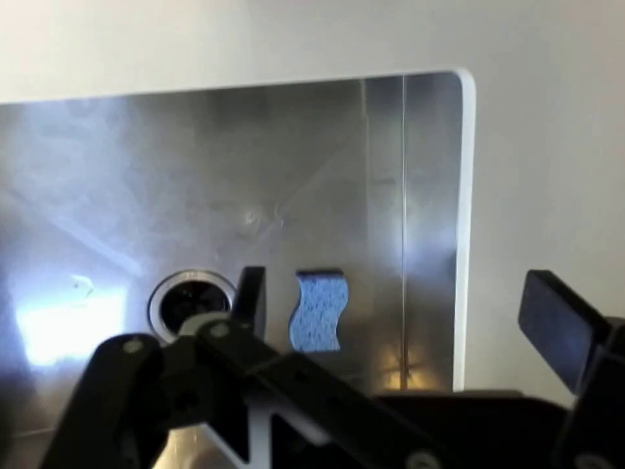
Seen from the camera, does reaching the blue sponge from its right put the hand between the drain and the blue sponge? no
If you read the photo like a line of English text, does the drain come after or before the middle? before
